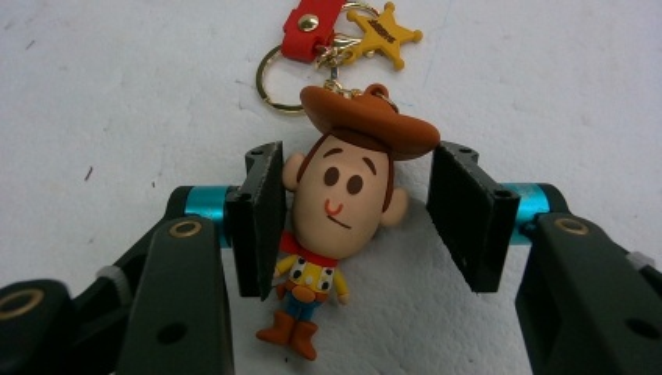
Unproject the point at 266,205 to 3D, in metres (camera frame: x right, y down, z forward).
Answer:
(-0.014, 0.004, 0.075)

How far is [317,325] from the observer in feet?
0.314

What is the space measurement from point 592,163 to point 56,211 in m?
0.176

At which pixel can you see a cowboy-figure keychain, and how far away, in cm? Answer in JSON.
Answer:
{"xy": [344, 205], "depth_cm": 8.0}

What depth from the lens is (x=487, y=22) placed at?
13.5 cm

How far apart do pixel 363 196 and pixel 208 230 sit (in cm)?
3.6

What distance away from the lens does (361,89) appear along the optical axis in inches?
4.82

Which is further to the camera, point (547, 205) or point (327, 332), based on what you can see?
point (327, 332)

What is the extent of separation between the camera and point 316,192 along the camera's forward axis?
8.2 centimetres

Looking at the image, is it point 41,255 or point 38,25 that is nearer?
point 41,255

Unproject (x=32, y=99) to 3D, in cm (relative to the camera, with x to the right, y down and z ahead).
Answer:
(-10.8, -3.2, 12.2)

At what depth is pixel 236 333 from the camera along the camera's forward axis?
95mm

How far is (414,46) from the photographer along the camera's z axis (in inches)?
5.13

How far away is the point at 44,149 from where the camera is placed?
115mm

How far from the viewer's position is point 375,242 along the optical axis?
0.341 ft

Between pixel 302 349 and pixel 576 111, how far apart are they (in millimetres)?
122

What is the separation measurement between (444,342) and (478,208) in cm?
4.4
